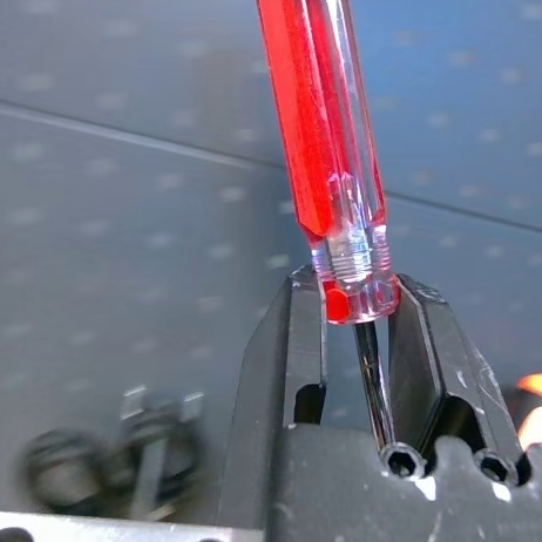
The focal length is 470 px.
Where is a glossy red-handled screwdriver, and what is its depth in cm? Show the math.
Position in the image: (333, 156)
Endpoints: (285, 155), (374, 139)
Size in pixels = sqrt((374 - 285)^2 + (155 - 139)^2) = 90 px
True size: about 2.2 cm
Distance = focal length * true size / size in pixels = 470 * 2.2 / 90 = 11.5 cm
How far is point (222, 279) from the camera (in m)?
0.200
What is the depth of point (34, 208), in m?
0.177
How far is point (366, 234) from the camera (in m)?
0.112
